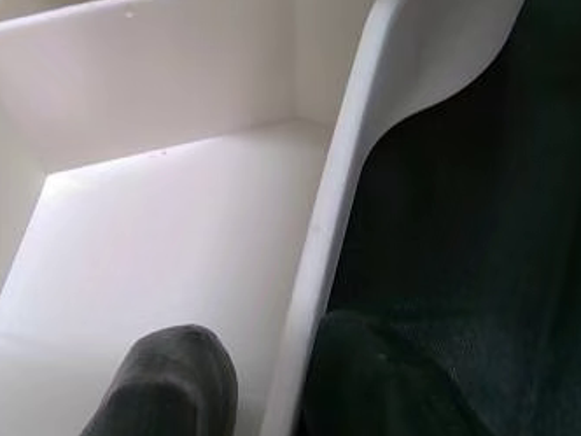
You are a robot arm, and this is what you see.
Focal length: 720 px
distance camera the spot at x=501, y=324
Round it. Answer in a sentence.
The camera is separated from the spot at x=501, y=324 by 11 centimetres.

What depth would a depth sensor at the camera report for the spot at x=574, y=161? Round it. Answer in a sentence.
In this image, the depth of the spot at x=574, y=161 is roughly 12 centimetres.

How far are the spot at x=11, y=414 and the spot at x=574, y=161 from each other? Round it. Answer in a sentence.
Taking depth into account, the spot at x=11, y=414 and the spot at x=574, y=161 are 10 centimetres apart.

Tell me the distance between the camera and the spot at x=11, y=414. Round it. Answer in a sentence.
From the lens, the spot at x=11, y=414 is about 11 centimetres away.

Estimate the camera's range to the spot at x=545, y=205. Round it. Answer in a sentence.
The spot at x=545, y=205 is at a depth of 12 centimetres.

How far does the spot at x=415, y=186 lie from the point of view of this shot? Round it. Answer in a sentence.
The camera depth at the spot at x=415, y=186 is 13 centimetres.

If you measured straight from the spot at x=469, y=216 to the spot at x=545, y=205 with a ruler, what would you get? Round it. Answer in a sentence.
As the crow flies, the spot at x=469, y=216 to the spot at x=545, y=205 is 1 centimetre.

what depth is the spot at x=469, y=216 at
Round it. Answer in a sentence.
The spot at x=469, y=216 appears at a camera distance of 12 centimetres.

